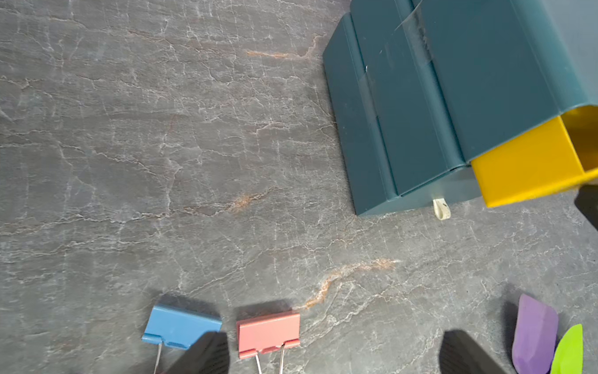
What depth would a depth sensor at the camera report for the pink clip located at <269, 332>?
10 inches
Which of pixel <492, 319> and the blue clip located at <181, 326> is at the greater distance from the camera?
Pixel <492, 319>
camera to pixel <380, 131> distance pls
11 inches
Need depth of pixel <476, 364> from the camera.
3 inches
